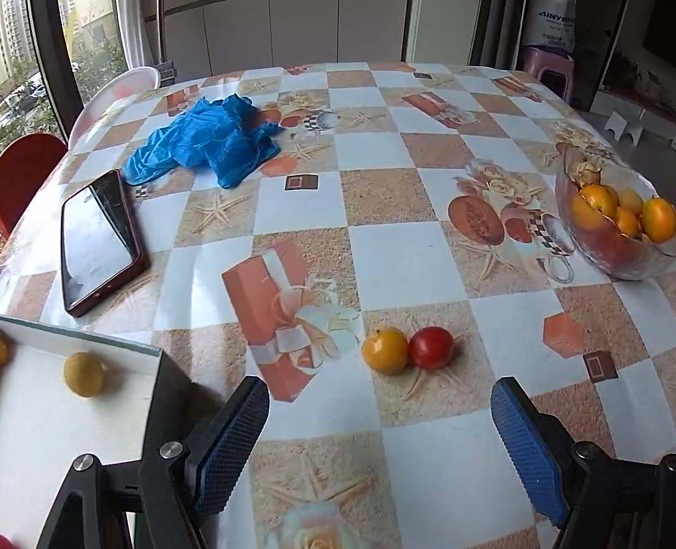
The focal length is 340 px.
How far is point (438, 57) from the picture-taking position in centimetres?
118.4

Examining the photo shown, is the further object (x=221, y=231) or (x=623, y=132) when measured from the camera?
(x=623, y=132)

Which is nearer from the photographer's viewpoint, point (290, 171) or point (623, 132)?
point (290, 171)

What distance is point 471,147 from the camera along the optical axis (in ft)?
0.96

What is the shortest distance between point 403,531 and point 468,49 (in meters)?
1.57

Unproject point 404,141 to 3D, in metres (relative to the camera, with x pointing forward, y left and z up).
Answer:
(0.296, -0.060, 0.125)

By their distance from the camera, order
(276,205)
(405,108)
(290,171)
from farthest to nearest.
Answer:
(405,108) > (290,171) > (276,205)

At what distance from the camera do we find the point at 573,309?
0.18 meters

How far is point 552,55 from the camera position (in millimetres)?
1081

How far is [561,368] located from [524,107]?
0.38 m

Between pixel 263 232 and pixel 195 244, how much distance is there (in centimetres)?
4.9

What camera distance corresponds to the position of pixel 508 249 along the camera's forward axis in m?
0.21

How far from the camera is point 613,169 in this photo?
0.21 metres

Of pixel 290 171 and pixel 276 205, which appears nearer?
pixel 276 205

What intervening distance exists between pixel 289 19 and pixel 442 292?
1.45m

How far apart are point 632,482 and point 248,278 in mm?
203

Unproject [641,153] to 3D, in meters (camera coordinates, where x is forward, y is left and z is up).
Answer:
(1.461, -1.972, 0.855)

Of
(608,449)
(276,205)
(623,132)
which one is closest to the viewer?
(608,449)

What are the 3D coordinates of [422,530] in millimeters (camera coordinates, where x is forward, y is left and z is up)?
(113, -33, -111)

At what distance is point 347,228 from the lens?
223mm

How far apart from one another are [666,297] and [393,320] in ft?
0.78

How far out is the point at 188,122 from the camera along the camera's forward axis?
27.8cm

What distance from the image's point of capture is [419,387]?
0.16 m
